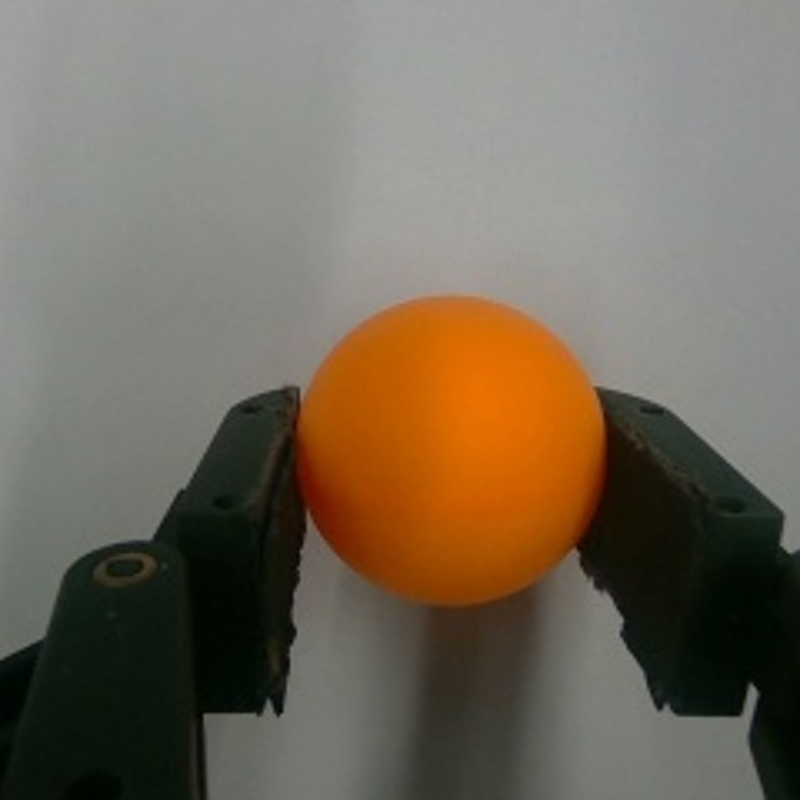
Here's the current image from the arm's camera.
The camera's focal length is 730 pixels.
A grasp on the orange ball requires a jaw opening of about 0.03 meters.
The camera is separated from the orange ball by 0.07 meters.
